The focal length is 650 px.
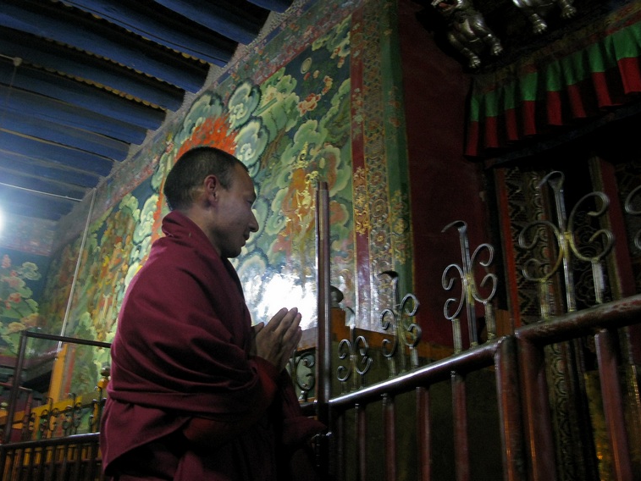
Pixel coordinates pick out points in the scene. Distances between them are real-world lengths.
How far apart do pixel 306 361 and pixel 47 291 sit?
692 centimetres

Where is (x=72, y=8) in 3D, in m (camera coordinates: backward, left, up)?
(-5.50, 2.10, 1.97)

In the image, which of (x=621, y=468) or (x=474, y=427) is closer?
(x=621, y=468)

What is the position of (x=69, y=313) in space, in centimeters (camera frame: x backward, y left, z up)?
(-722, 280, -81)

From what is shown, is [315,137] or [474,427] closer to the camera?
[474,427]

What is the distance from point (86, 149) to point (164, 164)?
1.51 meters

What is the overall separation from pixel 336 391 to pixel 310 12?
3.35 m

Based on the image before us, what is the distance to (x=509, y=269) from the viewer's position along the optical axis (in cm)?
368

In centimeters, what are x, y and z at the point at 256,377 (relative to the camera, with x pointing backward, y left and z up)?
(-139, 14, -29)

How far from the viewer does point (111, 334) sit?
6.07 metres

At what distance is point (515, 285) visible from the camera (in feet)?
11.9

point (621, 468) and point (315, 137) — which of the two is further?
point (315, 137)

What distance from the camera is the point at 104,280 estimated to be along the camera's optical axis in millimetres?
6638

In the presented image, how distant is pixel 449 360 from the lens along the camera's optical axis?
1.45 m

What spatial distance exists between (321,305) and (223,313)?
49cm

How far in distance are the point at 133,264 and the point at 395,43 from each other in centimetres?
337

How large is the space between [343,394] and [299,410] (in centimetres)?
19

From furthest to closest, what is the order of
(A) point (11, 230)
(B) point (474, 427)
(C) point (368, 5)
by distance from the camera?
(A) point (11, 230) → (C) point (368, 5) → (B) point (474, 427)

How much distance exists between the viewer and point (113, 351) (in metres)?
1.46

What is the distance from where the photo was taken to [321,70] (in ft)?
14.8

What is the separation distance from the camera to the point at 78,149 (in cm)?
745

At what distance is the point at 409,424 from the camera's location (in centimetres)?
246

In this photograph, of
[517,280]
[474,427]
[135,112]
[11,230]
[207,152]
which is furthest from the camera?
[11,230]
